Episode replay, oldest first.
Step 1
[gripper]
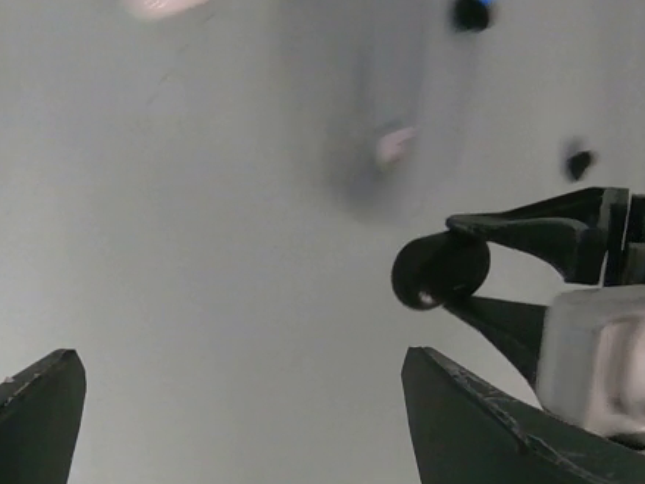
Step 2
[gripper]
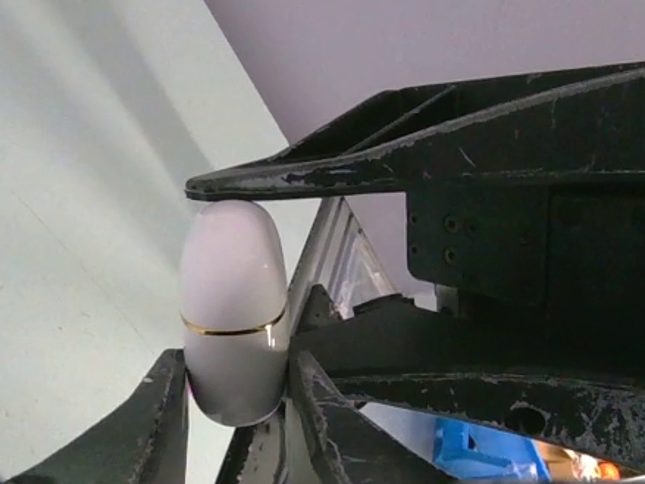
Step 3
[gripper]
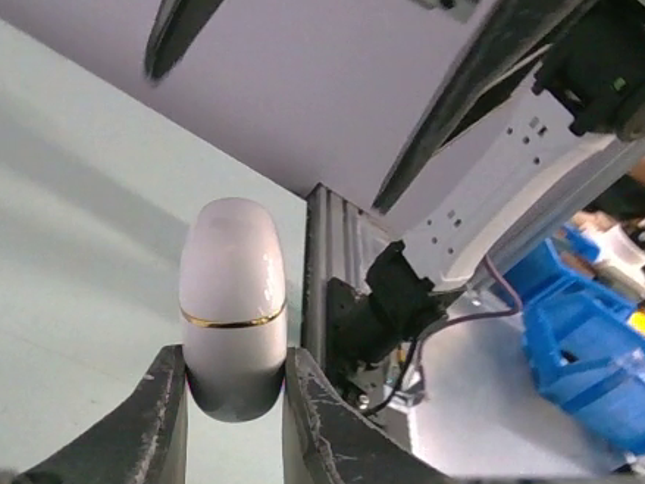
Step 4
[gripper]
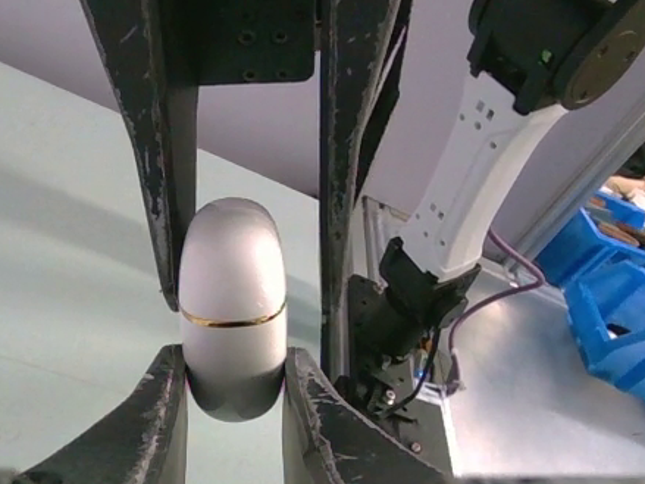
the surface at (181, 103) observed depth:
16.2 centimetres
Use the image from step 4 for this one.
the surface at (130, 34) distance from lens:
14.0 centimetres
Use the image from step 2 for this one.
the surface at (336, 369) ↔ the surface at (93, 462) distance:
8.9 centimetres
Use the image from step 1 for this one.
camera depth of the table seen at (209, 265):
31.3 centimetres
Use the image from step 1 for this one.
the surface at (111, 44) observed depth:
26.7 centimetres
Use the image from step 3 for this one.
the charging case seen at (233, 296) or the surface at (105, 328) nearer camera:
The charging case seen at (233, 296)
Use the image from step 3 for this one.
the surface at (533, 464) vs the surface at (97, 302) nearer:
The surface at (97, 302)
